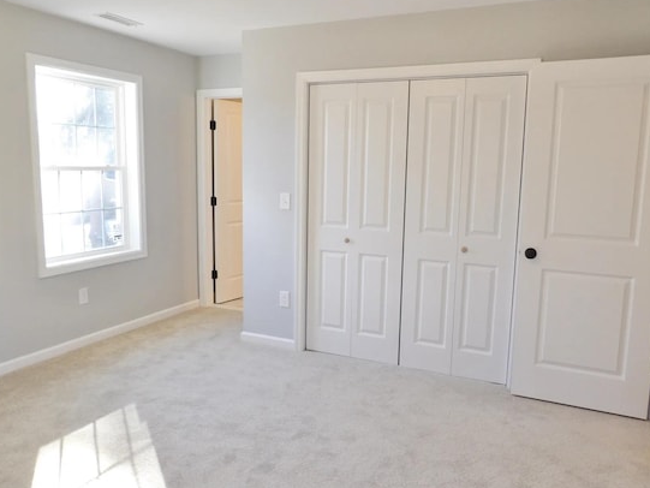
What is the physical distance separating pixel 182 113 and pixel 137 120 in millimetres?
568

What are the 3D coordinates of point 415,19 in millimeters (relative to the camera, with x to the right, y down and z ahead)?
(587, -1459, 3333)

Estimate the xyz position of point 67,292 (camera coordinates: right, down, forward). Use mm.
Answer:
(-1923, 364, 3843)

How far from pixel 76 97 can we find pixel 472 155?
9.75 feet

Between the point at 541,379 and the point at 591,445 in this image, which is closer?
the point at 591,445

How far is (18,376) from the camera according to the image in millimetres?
3380

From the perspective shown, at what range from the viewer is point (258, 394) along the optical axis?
3.15m

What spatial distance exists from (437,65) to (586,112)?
950mm

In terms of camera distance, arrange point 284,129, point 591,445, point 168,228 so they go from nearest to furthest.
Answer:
point 591,445
point 284,129
point 168,228

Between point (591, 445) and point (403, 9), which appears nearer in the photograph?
point (591, 445)

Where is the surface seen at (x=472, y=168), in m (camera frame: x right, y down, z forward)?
(0.95, -0.48, 3.28)

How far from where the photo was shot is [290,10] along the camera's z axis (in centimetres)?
333

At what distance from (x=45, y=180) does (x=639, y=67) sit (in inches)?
152

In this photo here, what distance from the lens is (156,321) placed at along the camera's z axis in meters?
4.65

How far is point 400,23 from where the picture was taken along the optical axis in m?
3.37

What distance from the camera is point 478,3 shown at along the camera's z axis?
3083mm

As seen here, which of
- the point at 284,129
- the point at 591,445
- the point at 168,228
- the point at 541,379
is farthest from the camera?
the point at 168,228

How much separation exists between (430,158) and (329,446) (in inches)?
75.5

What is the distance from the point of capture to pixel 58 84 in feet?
12.4

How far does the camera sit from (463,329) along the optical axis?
3.44 m

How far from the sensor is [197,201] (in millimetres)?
5071

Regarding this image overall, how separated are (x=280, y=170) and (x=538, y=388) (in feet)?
7.60

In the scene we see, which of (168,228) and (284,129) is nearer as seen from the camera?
(284,129)
